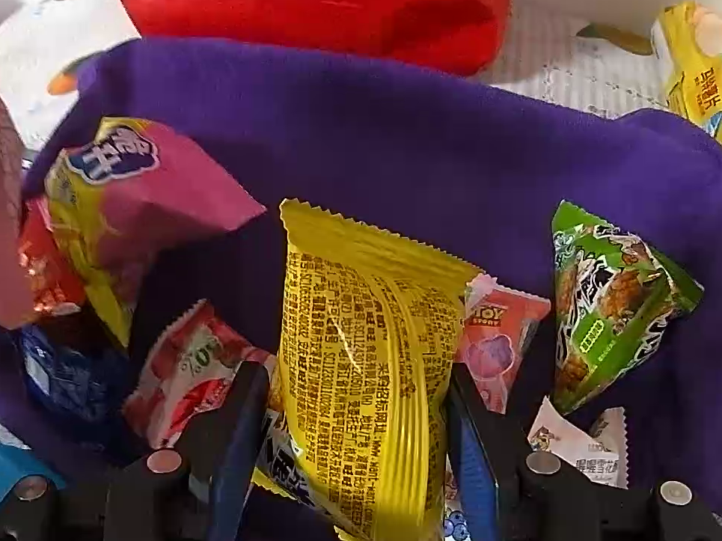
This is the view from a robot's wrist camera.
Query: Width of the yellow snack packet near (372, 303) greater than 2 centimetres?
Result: Yes.
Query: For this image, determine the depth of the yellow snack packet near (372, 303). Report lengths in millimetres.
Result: 88 millimetres.
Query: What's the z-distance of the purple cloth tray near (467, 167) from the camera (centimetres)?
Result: 19.5 centimetres.
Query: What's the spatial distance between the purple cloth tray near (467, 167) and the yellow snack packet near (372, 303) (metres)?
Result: 0.126 metres.
